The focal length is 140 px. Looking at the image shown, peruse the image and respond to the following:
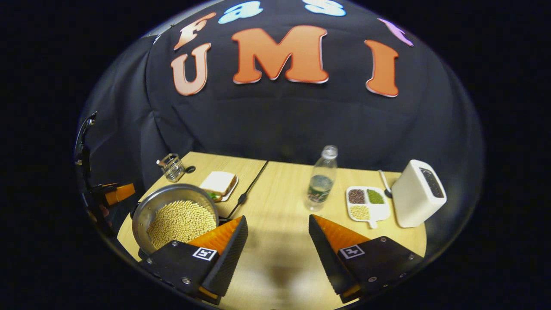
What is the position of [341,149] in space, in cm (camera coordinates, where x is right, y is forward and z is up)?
(28.4, 55.5, 4.5)

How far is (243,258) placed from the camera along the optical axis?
0.862 ft

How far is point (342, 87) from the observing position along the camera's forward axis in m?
0.40

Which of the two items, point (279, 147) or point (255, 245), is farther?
point (279, 147)

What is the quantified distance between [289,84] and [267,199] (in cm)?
47.4

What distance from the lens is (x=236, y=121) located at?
58.5cm

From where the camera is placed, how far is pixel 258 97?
0.49 metres

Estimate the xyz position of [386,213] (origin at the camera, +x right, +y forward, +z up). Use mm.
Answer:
(382, 322, -216)

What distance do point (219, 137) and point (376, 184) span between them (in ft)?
2.62

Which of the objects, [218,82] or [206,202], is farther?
[218,82]

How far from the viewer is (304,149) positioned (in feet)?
1.99

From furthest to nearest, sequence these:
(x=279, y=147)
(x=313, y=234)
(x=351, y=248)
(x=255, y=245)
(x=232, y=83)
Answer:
(x=279, y=147) → (x=232, y=83) → (x=255, y=245) → (x=313, y=234) → (x=351, y=248)

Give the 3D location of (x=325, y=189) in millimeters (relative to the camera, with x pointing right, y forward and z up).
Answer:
(120, 313, -87)

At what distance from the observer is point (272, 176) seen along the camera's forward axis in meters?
0.54

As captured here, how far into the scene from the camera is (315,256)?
0.26 meters

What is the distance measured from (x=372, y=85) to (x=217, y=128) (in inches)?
28.79

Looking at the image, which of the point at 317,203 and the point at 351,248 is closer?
the point at 351,248

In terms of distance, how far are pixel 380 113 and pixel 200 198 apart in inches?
27.98

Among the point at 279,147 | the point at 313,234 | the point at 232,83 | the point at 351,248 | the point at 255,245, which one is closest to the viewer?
the point at 351,248

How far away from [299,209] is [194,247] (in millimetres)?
385

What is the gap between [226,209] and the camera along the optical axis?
16.07 inches

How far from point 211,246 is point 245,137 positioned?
597 mm

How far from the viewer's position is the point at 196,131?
687 mm
